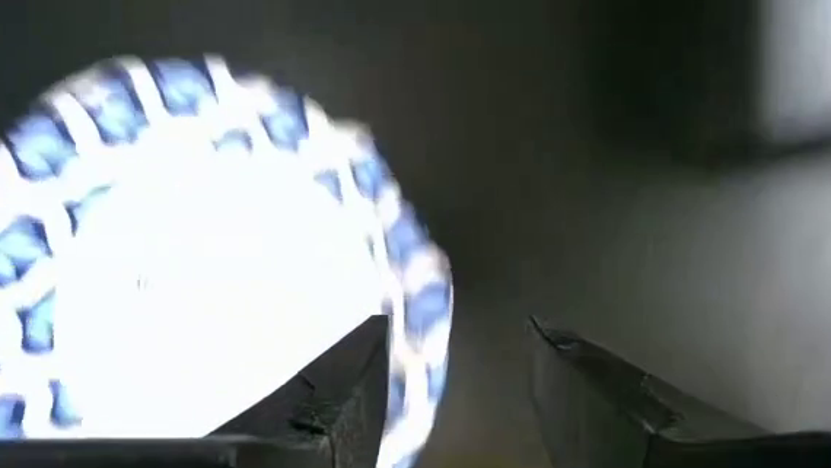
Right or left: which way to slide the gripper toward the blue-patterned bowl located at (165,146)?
left
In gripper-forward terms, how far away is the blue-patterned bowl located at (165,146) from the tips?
roughly 0.087 m
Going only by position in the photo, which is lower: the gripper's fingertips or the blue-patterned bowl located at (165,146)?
the gripper's fingertips
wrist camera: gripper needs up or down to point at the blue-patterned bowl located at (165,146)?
up
